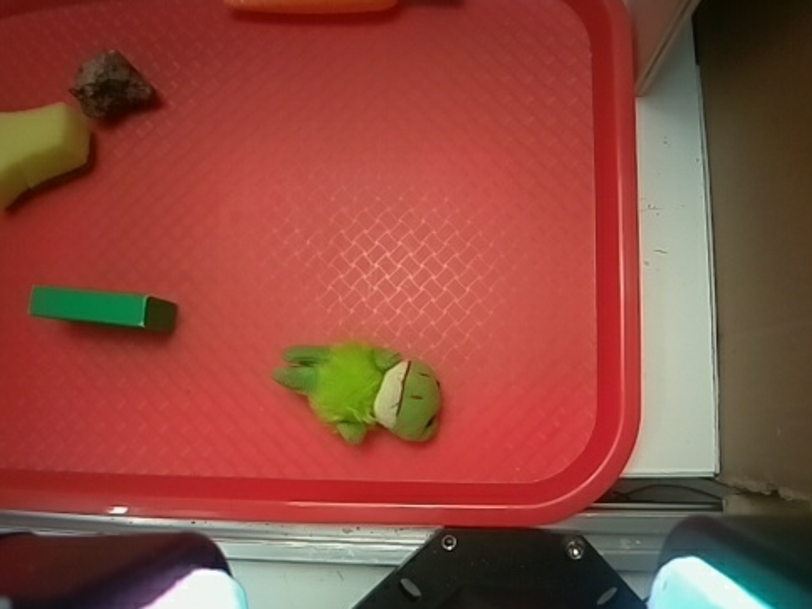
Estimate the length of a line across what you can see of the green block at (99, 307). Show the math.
Actual span ~ 6.9 cm
Endpoints: (33, 298), (177, 318)
Span in the image = sqrt((177 - 33)**2 + (318 - 298)**2) = 145 px
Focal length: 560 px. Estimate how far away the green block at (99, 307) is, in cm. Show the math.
Depth = focal length * actual span / span in the image = 560 * 6.9 / 145 = 26.6 cm
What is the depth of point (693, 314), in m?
0.28
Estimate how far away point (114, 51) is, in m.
0.28
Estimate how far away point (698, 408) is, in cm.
28.0
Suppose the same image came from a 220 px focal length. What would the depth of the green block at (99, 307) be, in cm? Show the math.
Depth = focal length * actual span / span in the image = 220 * 6.9 / 145 = 10.5 cm
